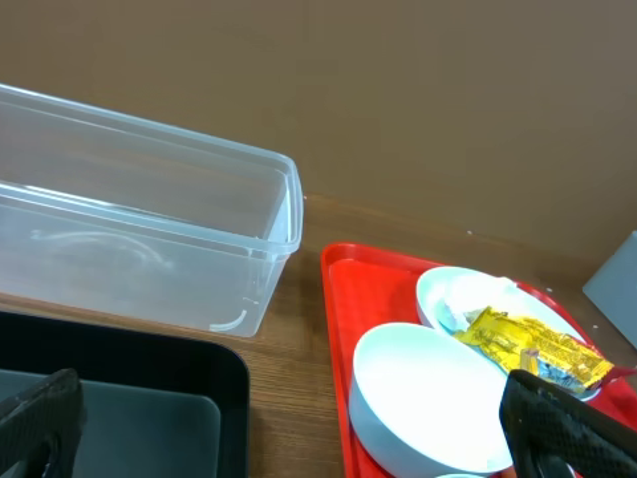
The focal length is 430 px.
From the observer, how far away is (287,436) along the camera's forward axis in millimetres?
278

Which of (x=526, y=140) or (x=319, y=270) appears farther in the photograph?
(x=526, y=140)

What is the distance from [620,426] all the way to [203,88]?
55.8cm

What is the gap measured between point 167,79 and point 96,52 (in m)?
0.089

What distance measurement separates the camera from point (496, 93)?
57.8 cm

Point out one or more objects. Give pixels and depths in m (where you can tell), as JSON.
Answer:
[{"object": "empty bowl", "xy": [429, 385], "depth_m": 0.333}, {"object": "yellow wrapper", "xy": [530, 341], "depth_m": 0.370}, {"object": "black bin", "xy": [137, 385], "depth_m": 0.270}, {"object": "clear tub", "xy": [84, 211]}]

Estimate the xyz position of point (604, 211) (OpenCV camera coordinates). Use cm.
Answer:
(44.1, -4.2, 68.3)

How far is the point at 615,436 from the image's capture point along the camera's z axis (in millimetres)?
67

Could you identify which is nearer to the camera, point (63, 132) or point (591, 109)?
point (63, 132)

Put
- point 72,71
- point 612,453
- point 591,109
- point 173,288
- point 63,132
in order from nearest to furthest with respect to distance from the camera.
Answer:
point 612,453 < point 173,288 < point 63,132 < point 72,71 < point 591,109

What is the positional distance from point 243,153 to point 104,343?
0.762ft

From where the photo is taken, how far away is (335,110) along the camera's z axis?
1.874 feet

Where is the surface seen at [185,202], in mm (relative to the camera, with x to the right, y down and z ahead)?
(-140, -38, 443)

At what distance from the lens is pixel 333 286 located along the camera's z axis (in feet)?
1.440

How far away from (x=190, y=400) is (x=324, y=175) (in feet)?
1.322

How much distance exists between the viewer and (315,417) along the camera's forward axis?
29.9 cm

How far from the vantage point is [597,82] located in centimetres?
58.2

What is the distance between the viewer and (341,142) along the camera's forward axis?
59.4 cm
